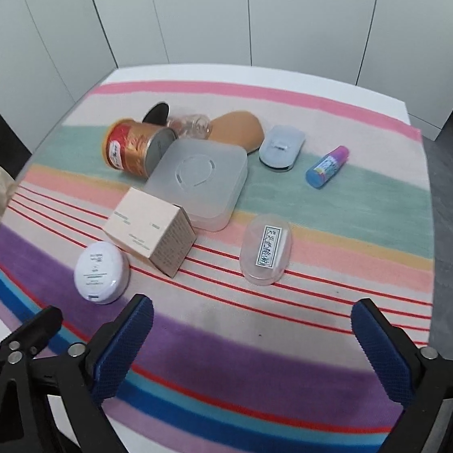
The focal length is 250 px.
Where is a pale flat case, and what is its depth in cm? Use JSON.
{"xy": [282, 147], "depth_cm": 24.1}
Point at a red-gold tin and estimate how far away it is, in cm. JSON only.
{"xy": [136, 147], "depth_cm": 20.0}
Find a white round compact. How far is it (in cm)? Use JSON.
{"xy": [101, 273], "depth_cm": 18.3}
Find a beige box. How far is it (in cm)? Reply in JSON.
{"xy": [152, 230], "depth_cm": 16.1}
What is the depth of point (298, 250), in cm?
20.4
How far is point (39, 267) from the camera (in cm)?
20.3
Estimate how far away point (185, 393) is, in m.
0.156
